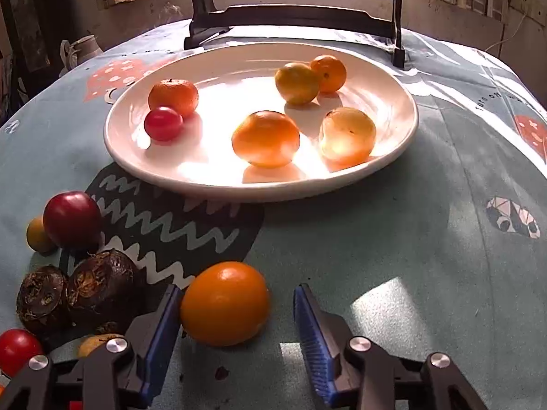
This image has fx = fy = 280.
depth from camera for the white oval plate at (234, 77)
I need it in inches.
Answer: Around 11.2 in.
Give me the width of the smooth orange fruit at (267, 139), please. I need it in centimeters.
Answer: Around 3.5 cm.
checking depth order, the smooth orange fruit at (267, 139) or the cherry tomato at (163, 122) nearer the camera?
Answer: The smooth orange fruit.
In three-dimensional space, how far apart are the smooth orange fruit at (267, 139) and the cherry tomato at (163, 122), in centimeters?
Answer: Around 9.3 cm.
